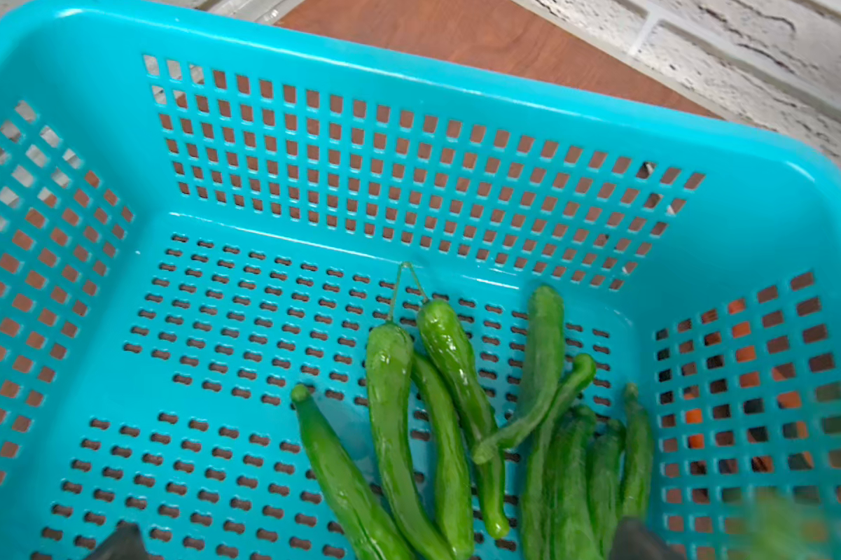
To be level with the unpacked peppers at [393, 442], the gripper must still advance 0.095 m.
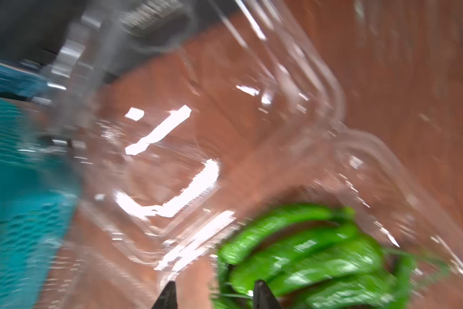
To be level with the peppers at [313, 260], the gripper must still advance 0.048 m.
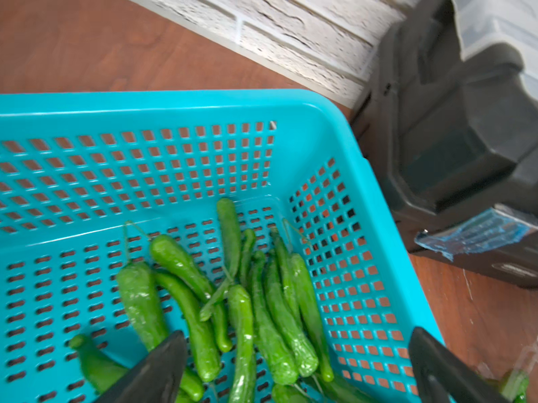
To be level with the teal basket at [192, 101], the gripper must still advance 0.092 m.
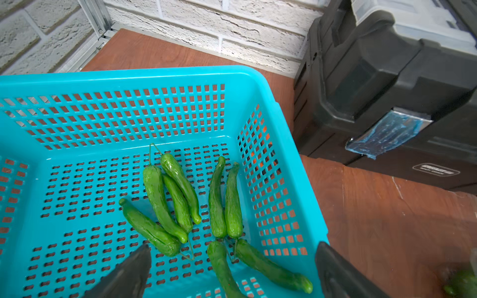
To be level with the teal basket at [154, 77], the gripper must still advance 0.149 m.
